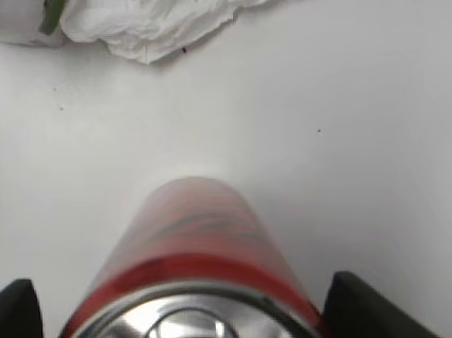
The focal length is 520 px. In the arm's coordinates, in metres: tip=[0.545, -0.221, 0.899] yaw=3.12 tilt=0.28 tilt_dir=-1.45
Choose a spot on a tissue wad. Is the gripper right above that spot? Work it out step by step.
Tissue wad: pixel (148, 16)
Where the gripper would land: (184, 319)
Gap right in the image ≈ -0.015 m
Gap up in the image ≈ 0.083 m
Image right, in the arm's axes = (cos(yaw), sin(yaw)) = (cos(3.12), sin(3.12)) = (-1.000, 0.022)
Image up, in the arm's axes = (-sin(yaw), cos(yaw)) = (-0.022, -1.000)
Move = gap right × image right + gap up × image up = -0.015 × (-1.000, 0.022) + 0.083 × (-0.022, -1.000) = (0.013, -0.083) m
Goal = tip + move = (0.545, -0.221) + (0.013, -0.083) = (0.558, -0.304) m
Distance to move = √(0.013² + (-0.083)²) = 0.084 m
Lined up (within 0.02 m)? 0.084 ≥ 0.02, so no
